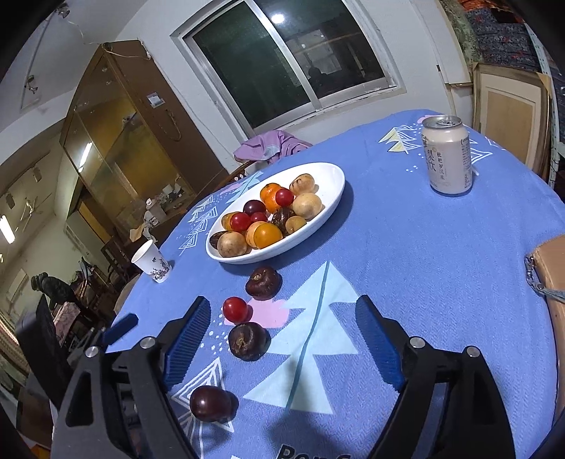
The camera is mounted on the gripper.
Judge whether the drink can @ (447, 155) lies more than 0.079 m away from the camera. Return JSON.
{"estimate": true}
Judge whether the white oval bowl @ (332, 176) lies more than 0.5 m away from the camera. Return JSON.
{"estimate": false}
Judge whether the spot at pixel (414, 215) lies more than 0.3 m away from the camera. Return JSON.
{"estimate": false}
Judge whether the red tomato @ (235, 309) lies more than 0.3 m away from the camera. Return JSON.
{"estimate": false}
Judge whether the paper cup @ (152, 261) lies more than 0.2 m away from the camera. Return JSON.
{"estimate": true}
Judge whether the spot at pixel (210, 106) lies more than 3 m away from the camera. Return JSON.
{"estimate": false}
